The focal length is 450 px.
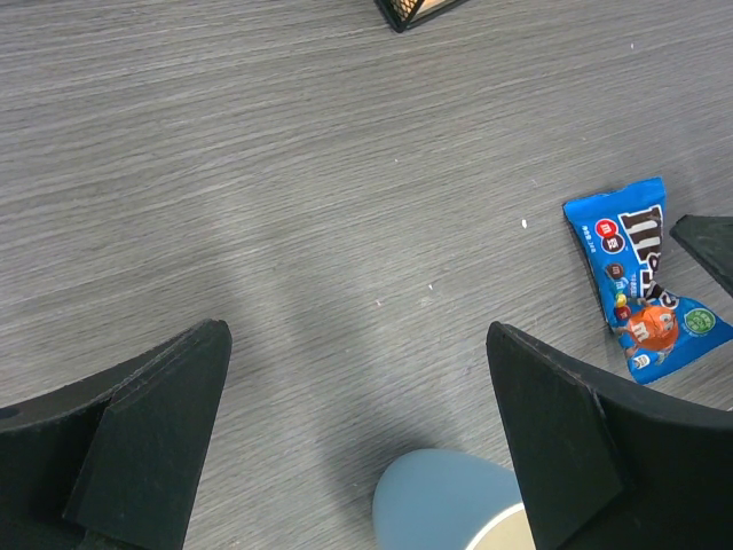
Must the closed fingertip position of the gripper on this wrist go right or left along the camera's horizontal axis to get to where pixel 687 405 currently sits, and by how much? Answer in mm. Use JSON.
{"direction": "right", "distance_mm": 63}

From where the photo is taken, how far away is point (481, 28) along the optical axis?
294mm

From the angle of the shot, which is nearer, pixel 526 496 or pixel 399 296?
pixel 526 496

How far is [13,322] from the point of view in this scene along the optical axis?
20.2 centimetres

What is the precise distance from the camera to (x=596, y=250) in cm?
29.4

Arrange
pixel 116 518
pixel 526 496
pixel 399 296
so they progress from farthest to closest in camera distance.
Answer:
pixel 399 296
pixel 526 496
pixel 116 518

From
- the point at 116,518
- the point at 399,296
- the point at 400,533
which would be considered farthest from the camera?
the point at 399,296

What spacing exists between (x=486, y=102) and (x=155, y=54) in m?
0.197

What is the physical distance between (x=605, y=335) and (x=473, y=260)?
0.115 m

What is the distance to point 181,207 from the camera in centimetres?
22.8

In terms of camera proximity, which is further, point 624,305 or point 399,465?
point 624,305

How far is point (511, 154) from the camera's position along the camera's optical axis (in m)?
0.295

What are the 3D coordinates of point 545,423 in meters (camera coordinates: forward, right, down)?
(0.108, 0.043, 0.035)

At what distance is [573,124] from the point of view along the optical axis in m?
0.314

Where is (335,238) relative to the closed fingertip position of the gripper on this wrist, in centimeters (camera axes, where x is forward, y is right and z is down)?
(10.4, -1.5, -4.0)

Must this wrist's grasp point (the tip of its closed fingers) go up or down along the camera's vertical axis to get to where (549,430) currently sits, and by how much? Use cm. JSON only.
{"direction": "down", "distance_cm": 1.8}

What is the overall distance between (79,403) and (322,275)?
177 mm

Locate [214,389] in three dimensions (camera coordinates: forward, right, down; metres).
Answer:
(0.134, -0.046, 0.033)

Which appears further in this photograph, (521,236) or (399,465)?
(521,236)

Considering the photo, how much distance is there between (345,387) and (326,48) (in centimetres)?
19.4

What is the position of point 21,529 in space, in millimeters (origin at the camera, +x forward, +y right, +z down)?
(59, -46, 34)

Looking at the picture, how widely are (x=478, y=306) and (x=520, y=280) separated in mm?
36

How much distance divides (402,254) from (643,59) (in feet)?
0.838

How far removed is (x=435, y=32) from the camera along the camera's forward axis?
0.927ft

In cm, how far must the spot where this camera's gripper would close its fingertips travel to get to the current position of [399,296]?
11.6

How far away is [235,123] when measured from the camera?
0.786ft

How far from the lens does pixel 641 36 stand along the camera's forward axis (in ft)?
1.118
